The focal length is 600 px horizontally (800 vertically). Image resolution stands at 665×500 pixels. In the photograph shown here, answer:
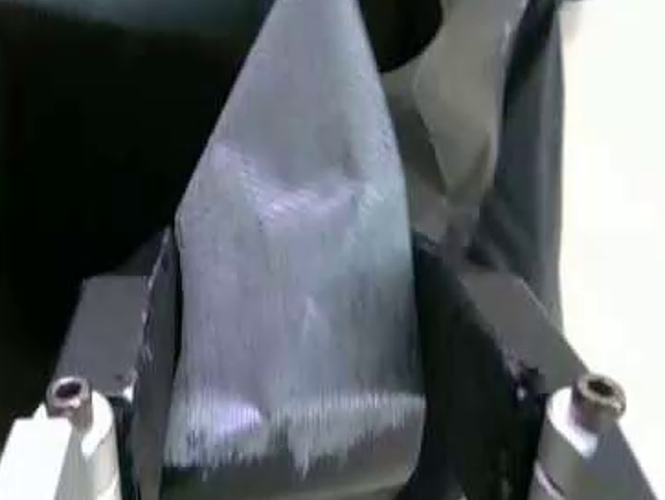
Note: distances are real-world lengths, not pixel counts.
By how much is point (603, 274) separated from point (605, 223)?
0.063 feet

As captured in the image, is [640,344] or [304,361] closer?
[304,361]

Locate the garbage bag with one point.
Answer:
(283, 298)

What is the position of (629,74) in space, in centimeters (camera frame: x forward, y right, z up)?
(32.6, 14.3, 6.5)

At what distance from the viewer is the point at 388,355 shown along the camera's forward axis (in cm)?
12.6

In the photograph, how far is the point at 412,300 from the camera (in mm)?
130

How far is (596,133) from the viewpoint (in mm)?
326

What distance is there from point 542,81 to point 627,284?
8.8cm

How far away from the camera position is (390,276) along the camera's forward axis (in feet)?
0.419

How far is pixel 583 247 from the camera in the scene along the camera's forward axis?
1.062 feet

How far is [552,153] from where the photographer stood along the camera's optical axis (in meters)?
0.295

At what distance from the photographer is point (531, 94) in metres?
0.294

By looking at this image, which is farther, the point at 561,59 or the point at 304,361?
the point at 561,59

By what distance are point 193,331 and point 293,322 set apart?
2.1 cm

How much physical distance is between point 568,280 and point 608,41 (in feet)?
0.300

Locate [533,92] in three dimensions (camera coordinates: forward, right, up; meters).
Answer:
(0.294, 0.089, 0.054)

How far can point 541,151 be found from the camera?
0.292 meters
